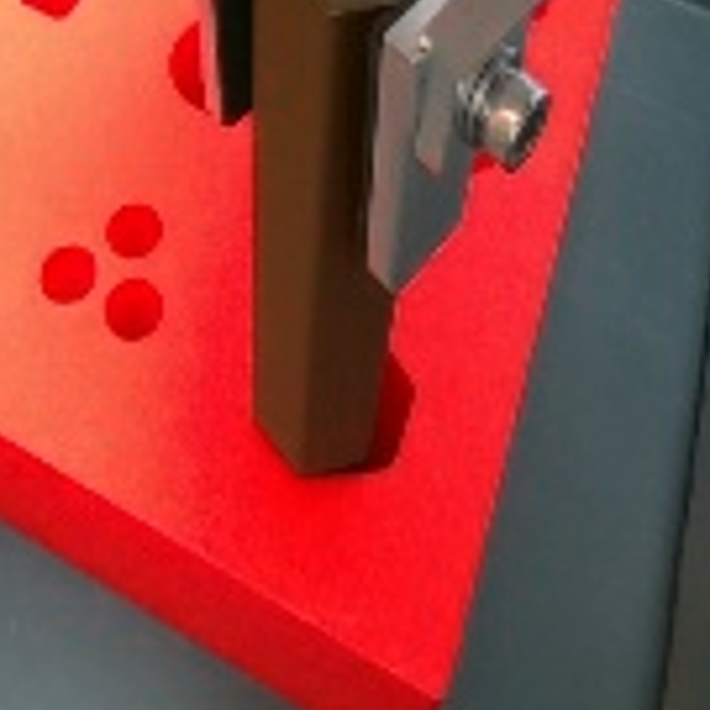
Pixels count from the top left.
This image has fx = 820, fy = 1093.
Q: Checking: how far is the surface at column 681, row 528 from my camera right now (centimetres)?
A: I'd say 26.1 cm.
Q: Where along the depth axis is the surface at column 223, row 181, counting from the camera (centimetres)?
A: Around 23.3 cm.
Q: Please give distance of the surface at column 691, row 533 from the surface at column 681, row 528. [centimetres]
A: Just about 1.0 cm.
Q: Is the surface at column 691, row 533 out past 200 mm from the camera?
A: Yes.
